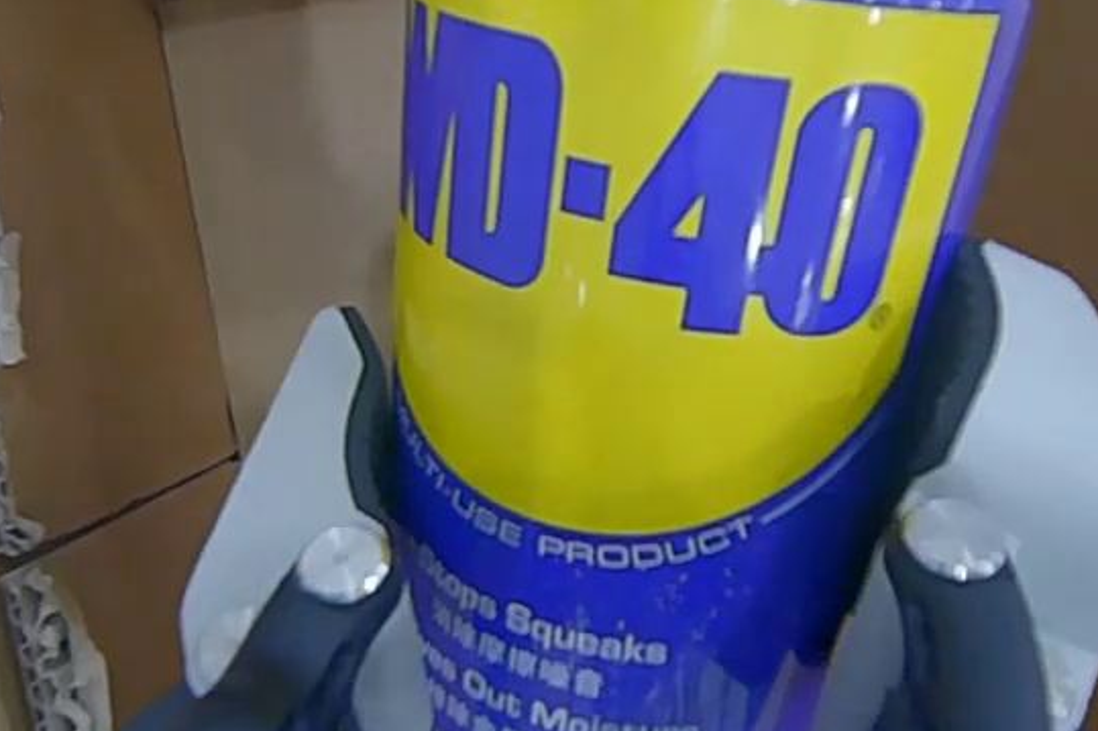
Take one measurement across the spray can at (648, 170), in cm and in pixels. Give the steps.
True size ≈ 5.6 cm
Edges: (403, 137), (968, 214)
Size in pixels = √((968 − 403)² + (214 − 137)²) = 570 px
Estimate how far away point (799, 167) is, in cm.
8.2
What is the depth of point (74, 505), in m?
0.171
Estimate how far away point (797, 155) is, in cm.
8.1
